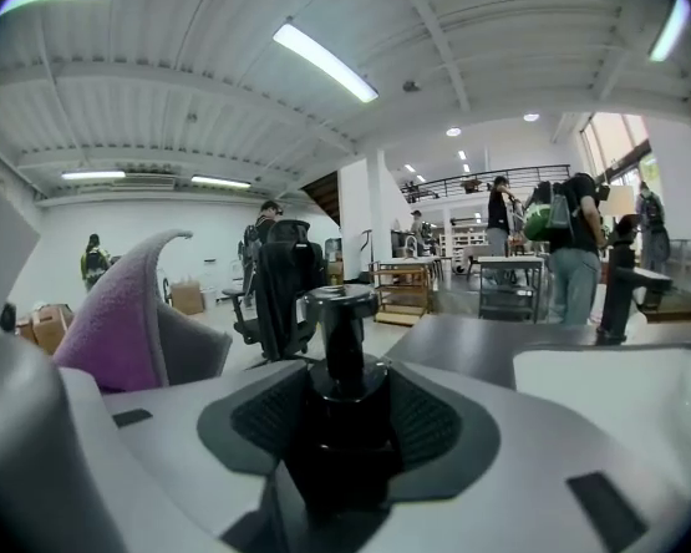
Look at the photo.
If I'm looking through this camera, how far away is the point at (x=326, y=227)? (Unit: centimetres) It's 584.7 cm away.
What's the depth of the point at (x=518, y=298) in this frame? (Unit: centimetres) About 184.7 cm from the camera.
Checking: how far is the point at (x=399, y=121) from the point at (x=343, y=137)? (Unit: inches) 36.6 in
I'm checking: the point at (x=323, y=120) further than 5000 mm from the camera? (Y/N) N.
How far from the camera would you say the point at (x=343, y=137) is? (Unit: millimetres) About 2654 mm.
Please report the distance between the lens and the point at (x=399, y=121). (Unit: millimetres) Roughly 2281 mm.
